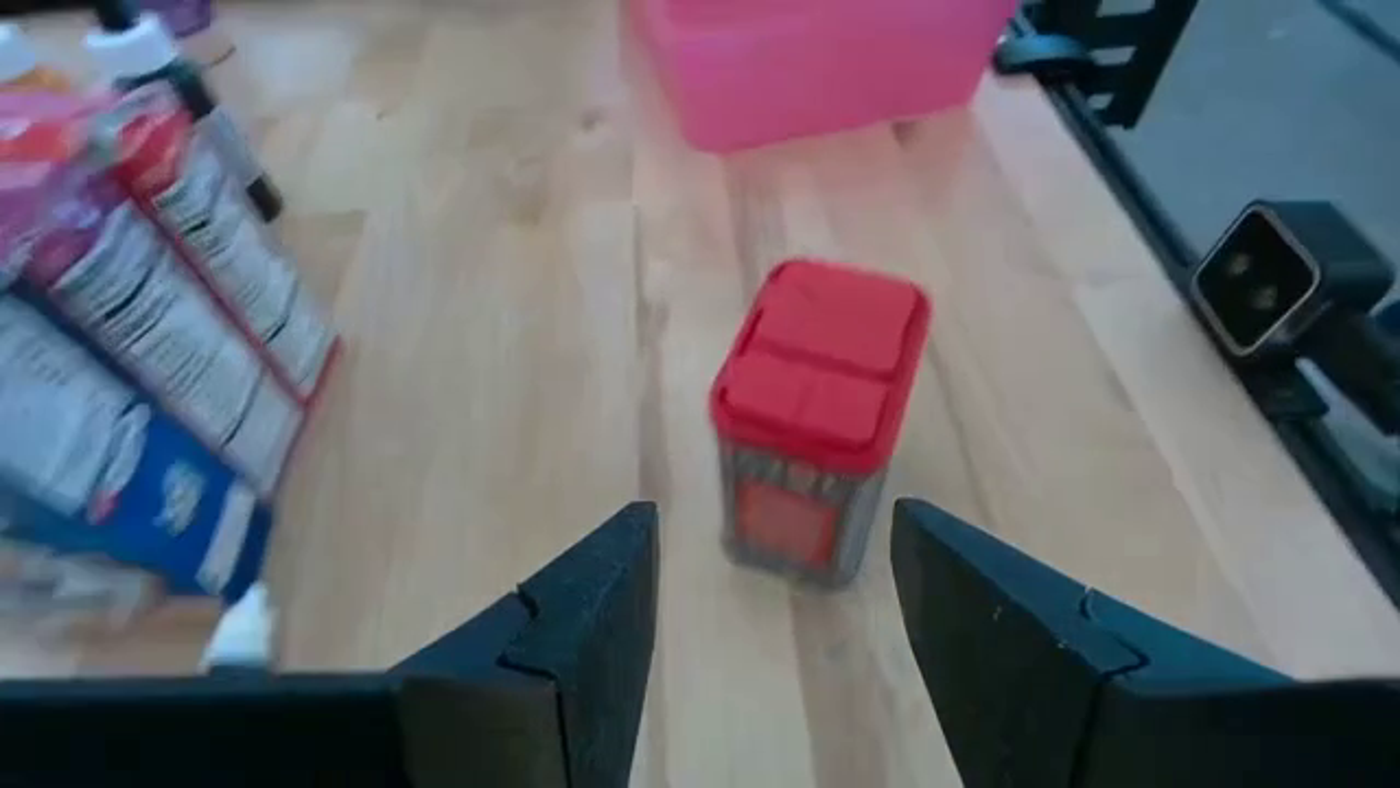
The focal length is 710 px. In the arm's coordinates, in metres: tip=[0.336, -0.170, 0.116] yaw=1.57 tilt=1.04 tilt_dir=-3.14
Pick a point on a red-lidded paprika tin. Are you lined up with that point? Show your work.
Red-lidded paprika tin: pixel (810, 395)
Spot straight below the gripper: (747, 735)
Offset right in the picture ≈ 0.015 m
Offset up in the picture ≈ 0.055 m
Picture right, in the arm's axes = (cos(yaw), sin(yaw)) = (cos(1.57), sin(1.57)) = (0.001, 1.000)
Picture up, in the arm's axes = (-sin(yaw), cos(yaw)) = (-1.000, 0.001)
Move = offset right * picture right + offset up * picture up = 0.015 * (0.001, 1.000) + 0.055 * (-1.000, 0.001) = (-0.055, 0.015) m
New position = tip + move = (0.336, -0.170) + (-0.055, 0.015) = (0.281, -0.155) m
Length of the move = sqrt((-0.055)^2 + 0.015^2) = 0.057 m
Lined up (within 0.02 m)? 0.057 >= 0.02, so no
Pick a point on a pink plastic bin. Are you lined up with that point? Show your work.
Pink plastic bin: pixel (784, 68)
Spot straight below the gripper: (747, 735)
Offset right in the picture ≈ 0.026 m
Offset up in the picture ≈ 0.284 m
Picture right, in the arm's axes = (cos(yaw), sin(yaw)) = (cos(1.57), sin(1.57)) = (0.001, 1.000)
Picture up, in the arm's axes = (-sin(yaw), cos(yaw)) = (-1.000, 0.001)
Move = offset right * picture right + offset up * picture up = 0.026 * (0.001, 1.000) + 0.284 * (-1.000, 0.001) = (-0.284, 0.026) m
New position = tip + move = (0.336, -0.170) + (-0.284, 0.026) = (0.052, -0.144) m
Length of the move = sqrt((-0.284)^2 + 0.026^2) = 0.285 m
Lined up (within 0.02 m)? 0.285 >= 0.02, so no
